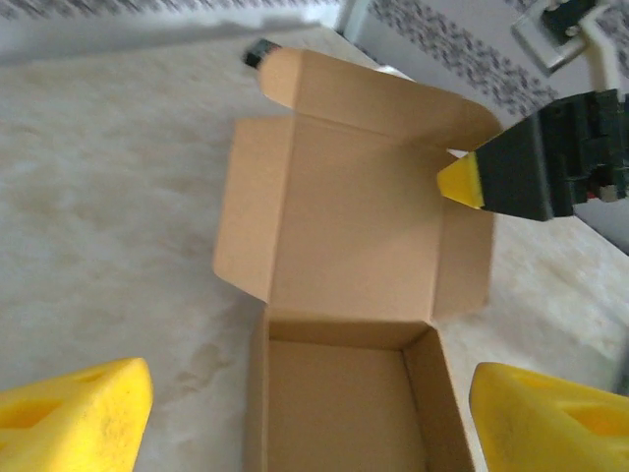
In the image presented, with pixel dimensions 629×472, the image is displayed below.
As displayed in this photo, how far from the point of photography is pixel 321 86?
11.96 inches

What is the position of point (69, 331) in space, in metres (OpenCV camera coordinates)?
(-0.179, 0.070, 0.288)

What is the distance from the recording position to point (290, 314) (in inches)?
11.92

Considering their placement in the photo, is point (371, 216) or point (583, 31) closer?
point (583, 31)

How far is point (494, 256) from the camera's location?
487 millimetres

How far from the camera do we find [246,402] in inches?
11.54

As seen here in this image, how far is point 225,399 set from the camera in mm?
291

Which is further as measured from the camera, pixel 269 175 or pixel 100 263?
pixel 100 263

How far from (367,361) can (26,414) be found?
0.30 meters

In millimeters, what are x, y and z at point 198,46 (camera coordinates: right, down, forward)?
(-168, -295, 588)

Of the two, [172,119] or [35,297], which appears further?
[172,119]

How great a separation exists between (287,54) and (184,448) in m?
0.29

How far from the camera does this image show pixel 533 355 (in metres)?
0.40

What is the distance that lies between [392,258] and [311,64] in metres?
0.17

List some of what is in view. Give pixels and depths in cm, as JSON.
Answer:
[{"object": "lid", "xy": [359, 230], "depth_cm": 31.8}, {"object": "tray", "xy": [338, 392], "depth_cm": 31.7}]

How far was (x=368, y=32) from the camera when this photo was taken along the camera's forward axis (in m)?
0.81

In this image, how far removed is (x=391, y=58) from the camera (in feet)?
2.62

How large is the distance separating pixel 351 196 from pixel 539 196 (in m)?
0.14
